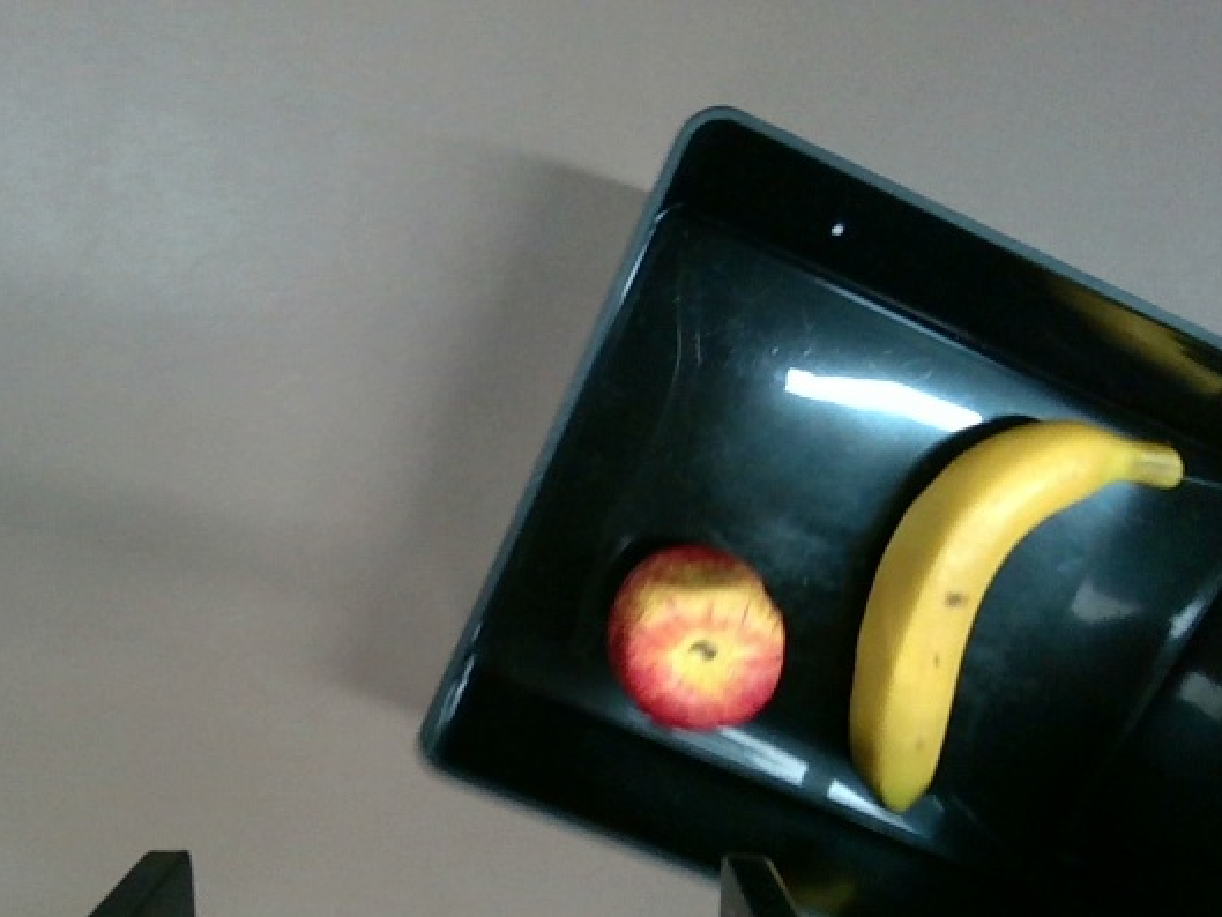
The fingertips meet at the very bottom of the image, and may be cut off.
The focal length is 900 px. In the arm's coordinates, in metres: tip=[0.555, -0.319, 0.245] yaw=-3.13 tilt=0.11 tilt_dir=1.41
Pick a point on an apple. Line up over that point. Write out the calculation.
Apple: at (694, 617)
Where the gripper would land: (500, 595)
Error right in the picture ≈ 0.076 m
Error up in the picture ≈ 0.006 m, ignoring height (the point only appears below the landing spot because of the viewpoint)
Picture right, in the arm's axes = (cos(yaw), sin(yaw)) = (cos(-3.13), sin(-3.13)) = (-1.000, -0.012)
Picture up, in the arm's axes = (-sin(yaw), cos(yaw)) = (0.012, -1.000)
Move = error right × picture right + error up × picture up = 0.076 × (-1.000, -0.012) + 0.006 × (0.012, -1.000) = (-0.076, -0.007) m
New position = tip + move = (0.555, -0.319) + (-0.076, -0.007) = (0.479, -0.326) m
Length of the move = √((-0.076)² + (-0.007)²) = 0.076 m
Lined up before moving (within 0.02 m)? 0.076 ≥ 0.02, so no
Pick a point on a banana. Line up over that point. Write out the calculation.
Banana: at (1026, 472)
Where the gripper would land: (500, 595)
Error right in the picture ≈ 0.215 m
Error up in the picture ≈ 0.057 m
Picture right, in the arm's axes = (cos(yaw), sin(yaw)) = (cos(-3.13), sin(-3.13)) = (-1.000, -0.012)
Picture up, in the arm's axes = (-sin(yaw), cos(yaw)) = (0.012, -1.000)
Move = error right × picture right + error up × picture up = 0.215 × (-1.000, -0.012) + 0.057 × (0.012, -1.000) = (-0.214, -0.060) m
New position = tip + move = (0.555, -0.319) + (-0.214, -0.060) = (0.341, -0.379) m
Length of the move = √((-0.214)² + (-0.060)²) = 0.222 m
Lined up before moving (within 0.02 m)? 0.222 ≥ 0.02, so no
